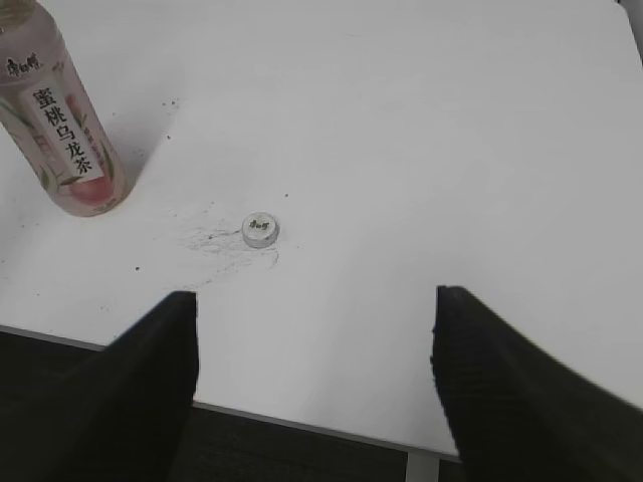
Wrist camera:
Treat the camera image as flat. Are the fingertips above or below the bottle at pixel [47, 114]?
below
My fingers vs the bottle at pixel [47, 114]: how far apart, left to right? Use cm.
18.3 to the left
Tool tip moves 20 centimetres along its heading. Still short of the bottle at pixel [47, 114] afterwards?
yep
